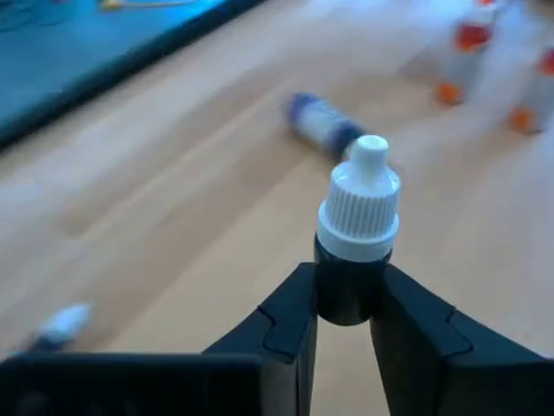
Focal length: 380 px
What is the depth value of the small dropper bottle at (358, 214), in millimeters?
Roughly 79mm
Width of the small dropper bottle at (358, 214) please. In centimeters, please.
Roughly 1.7cm
